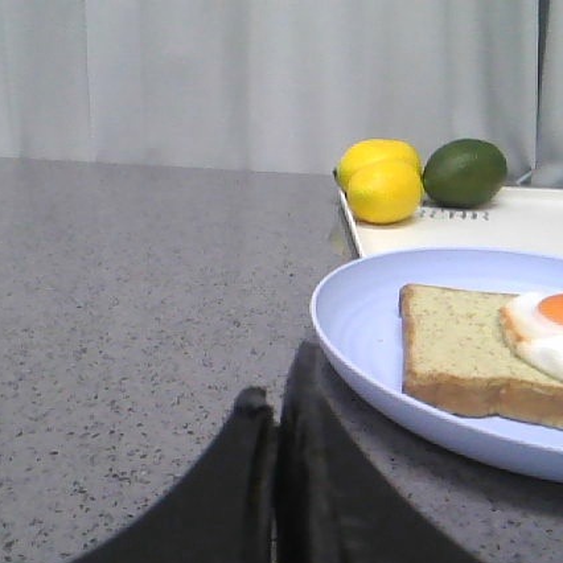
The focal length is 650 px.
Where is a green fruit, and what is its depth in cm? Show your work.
Position in the image: (465, 171)
Edge pixels: (464, 139), (464, 208)
Size in the image = 208 - 139 = 69 px
True size: about 6.6 cm
Distance = focal length * true size / size in the image = 650 * 6.6 / 69 = 62.2 cm
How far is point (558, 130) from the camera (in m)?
0.76
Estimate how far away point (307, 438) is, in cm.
9.9
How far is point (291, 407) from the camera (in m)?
0.12
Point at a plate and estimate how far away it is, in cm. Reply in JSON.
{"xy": [354, 300], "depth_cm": 37.8}
